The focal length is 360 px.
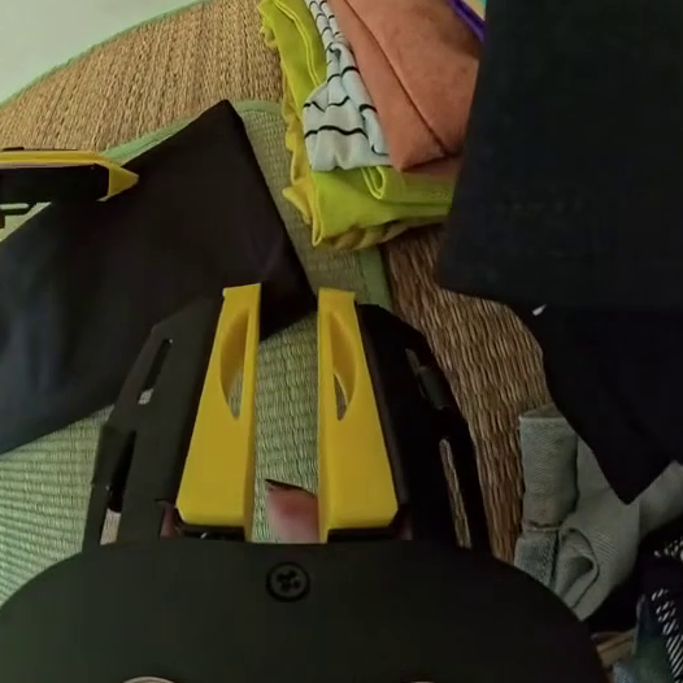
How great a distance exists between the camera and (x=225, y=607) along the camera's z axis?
4.3 centimetres

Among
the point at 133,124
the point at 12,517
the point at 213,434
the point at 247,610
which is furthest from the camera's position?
the point at 133,124

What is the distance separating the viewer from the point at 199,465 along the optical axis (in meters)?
0.066

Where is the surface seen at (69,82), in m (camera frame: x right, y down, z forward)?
(-0.308, -0.296, 0.273)

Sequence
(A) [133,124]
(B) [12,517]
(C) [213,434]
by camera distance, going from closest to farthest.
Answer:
(C) [213,434], (B) [12,517], (A) [133,124]

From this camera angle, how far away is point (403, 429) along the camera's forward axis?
3.13 inches

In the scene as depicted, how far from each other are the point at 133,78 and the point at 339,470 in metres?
0.382

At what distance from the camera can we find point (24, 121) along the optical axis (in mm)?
272

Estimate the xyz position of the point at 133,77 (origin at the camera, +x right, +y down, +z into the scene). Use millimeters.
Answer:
(-194, -252, 251)

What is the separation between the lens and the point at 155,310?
17.7 centimetres

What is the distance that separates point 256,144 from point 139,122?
0.410 feet

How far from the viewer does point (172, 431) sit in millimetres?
70

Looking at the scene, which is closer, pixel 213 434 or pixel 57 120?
pixel 213 434

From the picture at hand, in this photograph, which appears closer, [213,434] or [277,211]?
[213,434]

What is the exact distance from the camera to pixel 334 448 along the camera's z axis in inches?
2.93

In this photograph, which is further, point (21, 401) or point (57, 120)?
point (57, 120)

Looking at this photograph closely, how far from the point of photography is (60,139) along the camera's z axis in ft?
0.806

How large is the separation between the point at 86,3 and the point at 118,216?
13.62 inches

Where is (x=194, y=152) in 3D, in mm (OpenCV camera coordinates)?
(-90, -118, 195)

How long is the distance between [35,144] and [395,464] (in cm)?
43.3

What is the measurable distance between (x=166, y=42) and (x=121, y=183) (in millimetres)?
222

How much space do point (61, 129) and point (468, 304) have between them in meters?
0.393

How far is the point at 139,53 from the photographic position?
0.860ft
